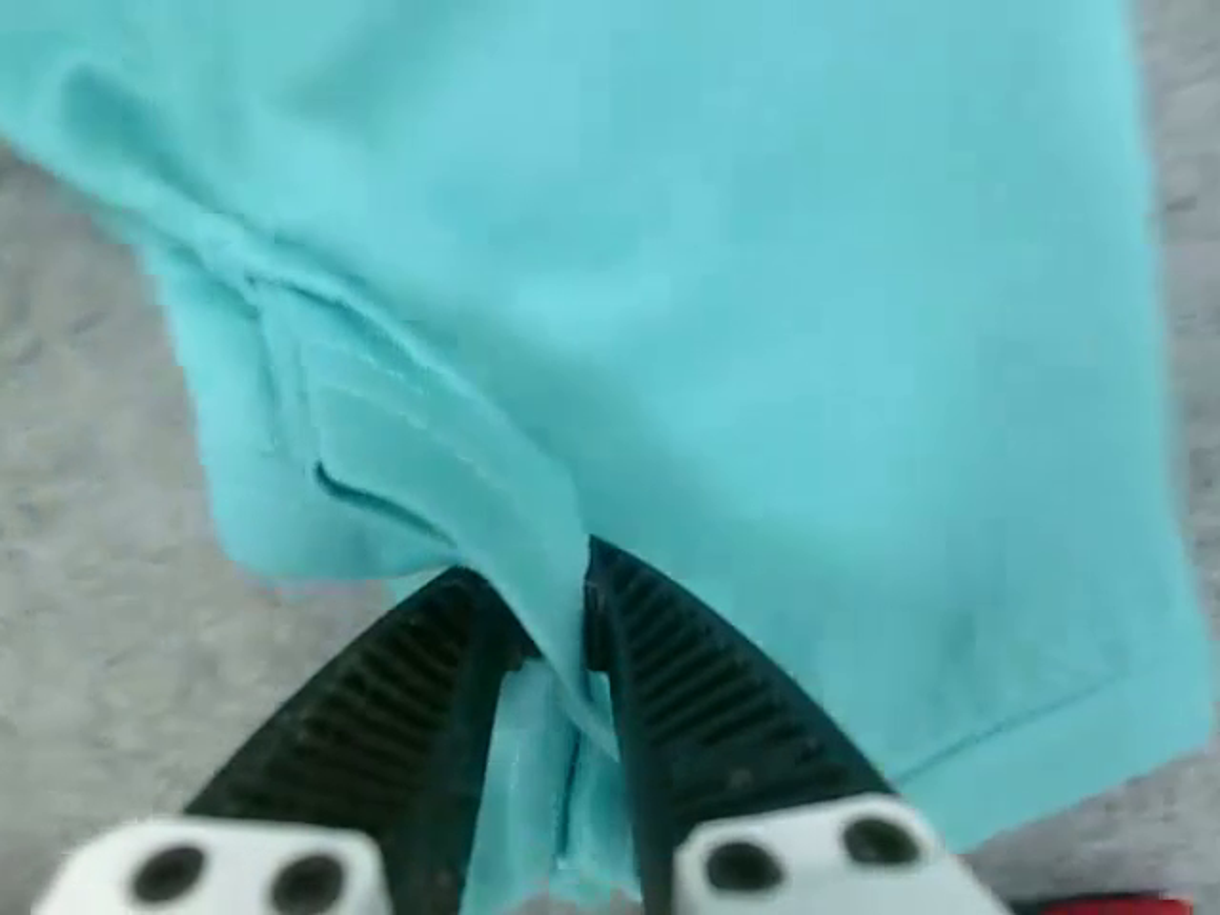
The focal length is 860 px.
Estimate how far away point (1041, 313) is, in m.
0.137
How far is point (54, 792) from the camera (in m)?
0.203
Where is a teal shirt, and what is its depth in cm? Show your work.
Position in the image: (763, 286)
Edge pixels: (199, 424), (1169, 424)
Size in pixels = 1169 - 199 = 970 px
Physical size ≈ 16.3 cm
Distance from the camera = focal length × physical size / size in pixels = 860 × 16.3 / 970 = 14.5 cm
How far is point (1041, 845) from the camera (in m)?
0.200
